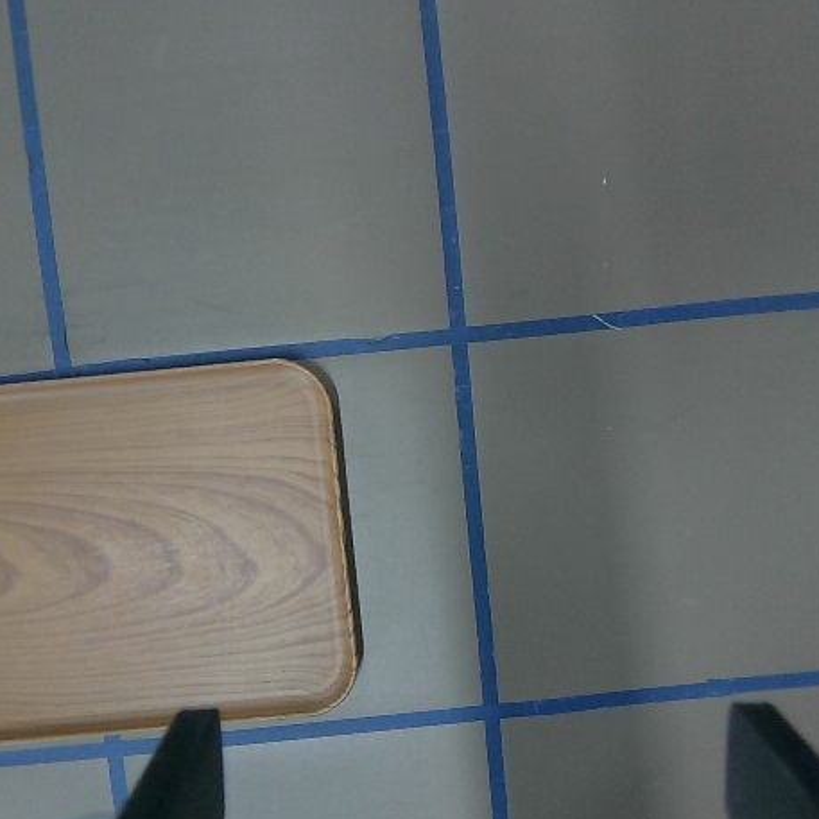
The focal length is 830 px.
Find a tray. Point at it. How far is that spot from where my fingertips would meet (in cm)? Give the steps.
Where the fingertips would meet: pixel (469, 727), depth ≈ 16.0 cm
Tray: pixel (106, 552), depth ≈ 52.0 cm
Ahead = object depth − fingertip depth = 52.0 − 16.0 = 36.0 cm
Right of the fingertips ≈ -19.9 cm
Down from the fingertips ≈ 2.0 cm
Straight-line distance = √(ahead² + right² + down²) = √(36.0² + (-19.9)² + 2.0²) = 41.2 cm
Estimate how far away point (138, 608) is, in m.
0.524
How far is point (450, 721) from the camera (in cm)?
53.3
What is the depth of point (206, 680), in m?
0.529
